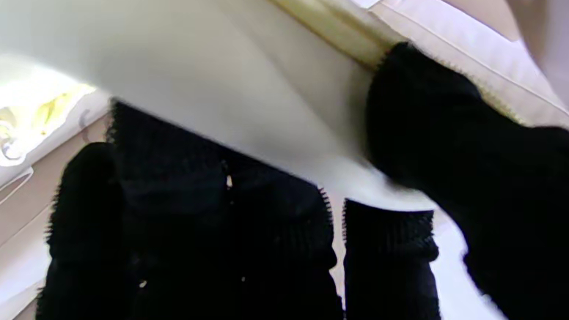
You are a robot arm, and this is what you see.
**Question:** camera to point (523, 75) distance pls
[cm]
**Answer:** About 36.7 cm from the camera.

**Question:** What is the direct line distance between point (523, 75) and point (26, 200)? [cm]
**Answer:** Roughly 52.4 cm in a straight line.

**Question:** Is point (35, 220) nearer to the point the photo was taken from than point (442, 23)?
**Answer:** no

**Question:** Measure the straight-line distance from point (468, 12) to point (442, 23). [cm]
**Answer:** About 3.1 cm apart.

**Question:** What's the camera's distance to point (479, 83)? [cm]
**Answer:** Roughly 37.3 cm.

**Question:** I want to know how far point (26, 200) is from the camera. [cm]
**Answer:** Looks like 44.8 cm.

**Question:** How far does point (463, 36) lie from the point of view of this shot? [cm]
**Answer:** Around 38.0 cm.

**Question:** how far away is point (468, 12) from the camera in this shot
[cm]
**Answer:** Estimated at 38.5 cm.

